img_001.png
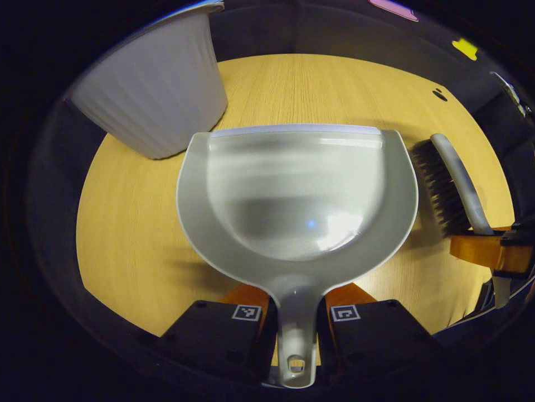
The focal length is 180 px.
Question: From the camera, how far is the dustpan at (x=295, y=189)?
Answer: 0.158 m

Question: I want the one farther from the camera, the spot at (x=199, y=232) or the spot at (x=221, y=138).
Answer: the spot at (x=221, y=138)

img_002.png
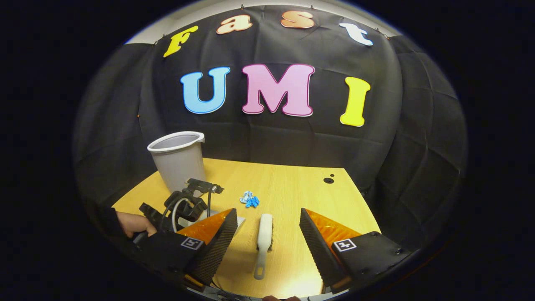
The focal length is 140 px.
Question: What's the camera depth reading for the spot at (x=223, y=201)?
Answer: 0.458 m

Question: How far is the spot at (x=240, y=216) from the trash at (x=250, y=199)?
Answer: 0.082 m

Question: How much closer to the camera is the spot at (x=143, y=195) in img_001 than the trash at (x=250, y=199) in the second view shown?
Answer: 0.246 m

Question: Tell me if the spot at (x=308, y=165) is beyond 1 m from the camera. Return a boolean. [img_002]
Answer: false

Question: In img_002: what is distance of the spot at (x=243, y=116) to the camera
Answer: 0.635 m

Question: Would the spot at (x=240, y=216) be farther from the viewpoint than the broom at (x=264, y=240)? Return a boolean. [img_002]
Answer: true

